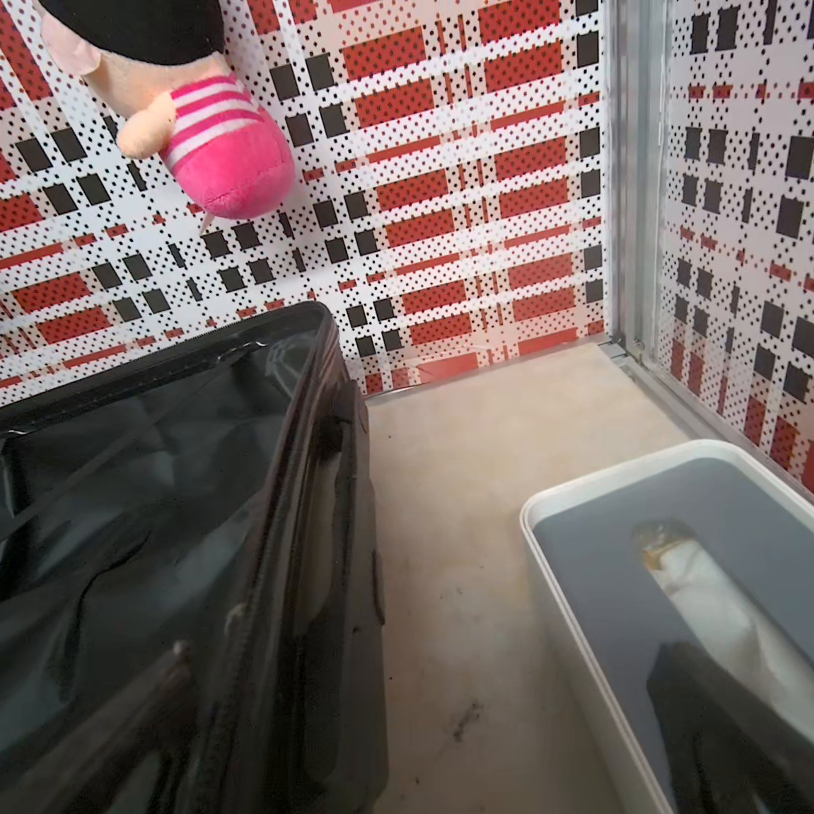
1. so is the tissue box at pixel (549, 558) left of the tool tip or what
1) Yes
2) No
2
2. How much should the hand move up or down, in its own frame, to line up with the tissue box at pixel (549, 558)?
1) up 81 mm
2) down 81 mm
2
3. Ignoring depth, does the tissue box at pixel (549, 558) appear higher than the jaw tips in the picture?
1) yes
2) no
1
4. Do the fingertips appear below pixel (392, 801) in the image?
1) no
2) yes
1
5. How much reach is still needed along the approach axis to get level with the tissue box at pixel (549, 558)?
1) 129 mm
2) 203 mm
1
